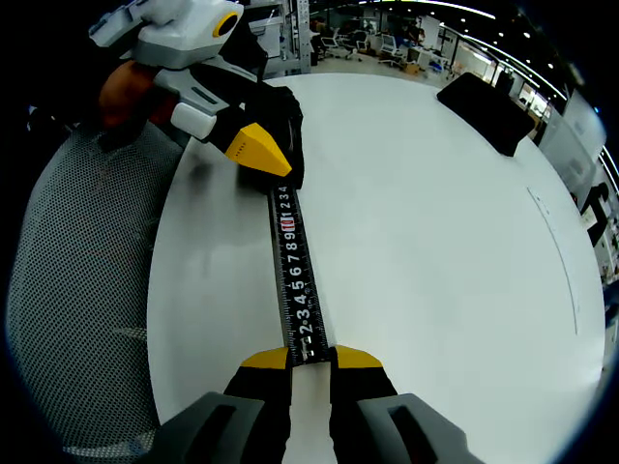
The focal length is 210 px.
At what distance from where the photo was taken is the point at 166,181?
221 millimetres

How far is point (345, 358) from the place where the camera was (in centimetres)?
8.9

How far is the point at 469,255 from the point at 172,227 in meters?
0.284

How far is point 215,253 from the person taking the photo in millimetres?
156

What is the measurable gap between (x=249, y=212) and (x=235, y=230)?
0.021 m

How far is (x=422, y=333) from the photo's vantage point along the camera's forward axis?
0.122 metres

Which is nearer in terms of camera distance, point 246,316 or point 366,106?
point 246,316

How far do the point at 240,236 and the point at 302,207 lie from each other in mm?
57

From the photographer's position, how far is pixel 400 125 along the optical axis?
0.744 feet

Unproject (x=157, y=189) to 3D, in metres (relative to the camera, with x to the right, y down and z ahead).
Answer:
(-0.204, -0.073, 0.205)

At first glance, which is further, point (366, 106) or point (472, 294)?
point (366, 106)

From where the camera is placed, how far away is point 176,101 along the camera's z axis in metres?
0.098

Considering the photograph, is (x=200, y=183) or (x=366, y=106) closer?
(x=200, y=183)

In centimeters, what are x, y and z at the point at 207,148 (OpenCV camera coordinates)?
(-13.8, -12.7, 22.2)

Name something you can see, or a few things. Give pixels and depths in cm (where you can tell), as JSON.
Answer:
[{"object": "flat black blade", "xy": [292, 272], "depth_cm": 12.5}, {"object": "grey mesh chair", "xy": [78, 291]}]

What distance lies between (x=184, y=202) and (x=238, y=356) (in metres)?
0.162

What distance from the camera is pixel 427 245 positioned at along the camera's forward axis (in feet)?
0.498

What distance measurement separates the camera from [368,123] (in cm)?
22.7
